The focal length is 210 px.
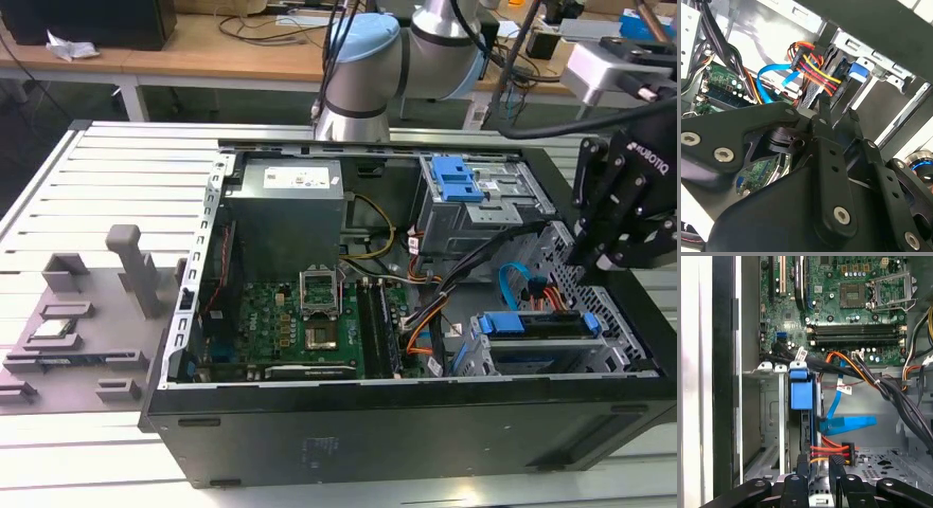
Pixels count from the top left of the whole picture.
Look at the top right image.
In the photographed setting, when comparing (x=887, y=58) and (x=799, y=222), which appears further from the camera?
(x=887, y=58)

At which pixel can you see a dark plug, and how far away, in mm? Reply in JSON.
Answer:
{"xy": [798, 59], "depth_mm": 190}

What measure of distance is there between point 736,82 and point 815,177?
304mm

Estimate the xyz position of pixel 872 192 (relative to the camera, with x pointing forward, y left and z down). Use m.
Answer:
(0.087, -0.028, 0.028)

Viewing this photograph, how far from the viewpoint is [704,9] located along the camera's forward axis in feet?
0.61

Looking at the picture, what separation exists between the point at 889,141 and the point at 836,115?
0.200ft

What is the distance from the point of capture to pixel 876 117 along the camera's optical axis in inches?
11.03

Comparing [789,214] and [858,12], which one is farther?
[858,12]

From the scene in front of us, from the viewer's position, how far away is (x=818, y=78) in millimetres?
193

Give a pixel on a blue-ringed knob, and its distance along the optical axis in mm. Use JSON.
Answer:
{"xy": [922, 166], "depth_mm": 424}

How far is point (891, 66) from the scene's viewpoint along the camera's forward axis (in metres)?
0.17

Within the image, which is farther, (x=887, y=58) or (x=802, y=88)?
(x=802, y=88)

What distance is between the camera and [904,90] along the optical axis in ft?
0.62

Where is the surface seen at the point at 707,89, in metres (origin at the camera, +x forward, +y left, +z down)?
(0.335, 0.155, -0.057)

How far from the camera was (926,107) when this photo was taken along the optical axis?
0.19 metres

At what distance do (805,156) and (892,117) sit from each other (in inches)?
5.50

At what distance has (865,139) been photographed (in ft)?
0.40

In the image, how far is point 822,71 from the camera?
0.771ft

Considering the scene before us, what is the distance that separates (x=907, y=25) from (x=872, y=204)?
135 mm
